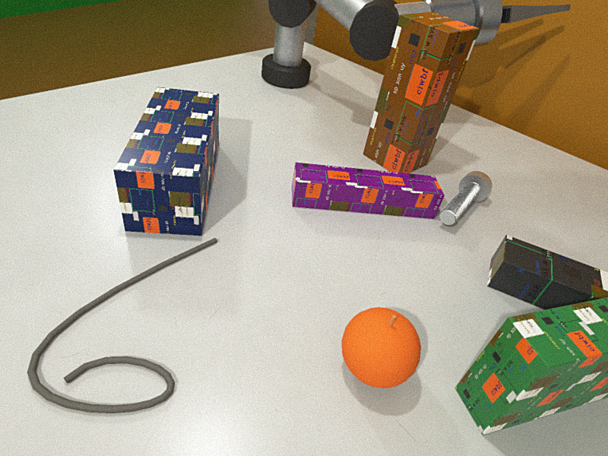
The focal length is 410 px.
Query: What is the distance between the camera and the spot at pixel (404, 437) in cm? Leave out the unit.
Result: 29.4
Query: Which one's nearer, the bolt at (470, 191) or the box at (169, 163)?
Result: box
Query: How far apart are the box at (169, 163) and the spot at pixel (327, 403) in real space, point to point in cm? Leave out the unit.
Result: 25.1
